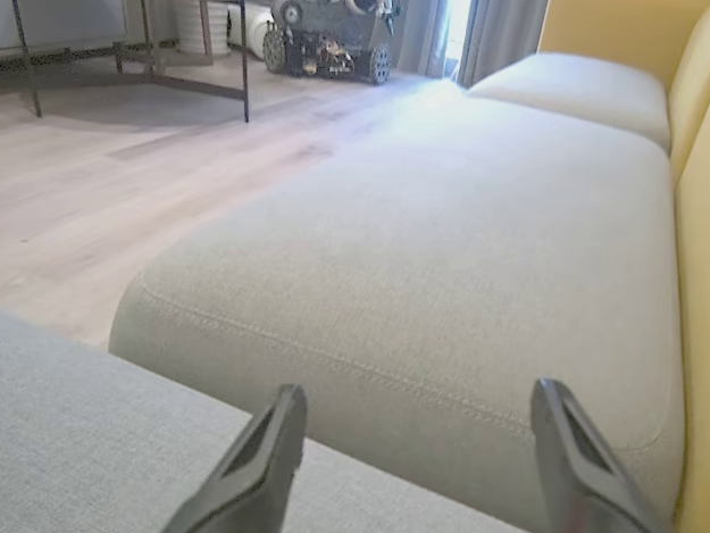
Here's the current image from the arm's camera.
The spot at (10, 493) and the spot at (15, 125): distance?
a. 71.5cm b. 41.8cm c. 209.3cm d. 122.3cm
c
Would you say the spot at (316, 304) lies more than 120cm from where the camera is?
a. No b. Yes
a
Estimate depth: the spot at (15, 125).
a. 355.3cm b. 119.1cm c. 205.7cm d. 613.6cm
c
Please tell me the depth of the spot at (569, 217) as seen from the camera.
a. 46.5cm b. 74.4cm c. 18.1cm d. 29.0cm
b
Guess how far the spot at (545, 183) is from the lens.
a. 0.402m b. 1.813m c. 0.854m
c
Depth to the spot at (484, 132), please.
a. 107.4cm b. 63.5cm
a
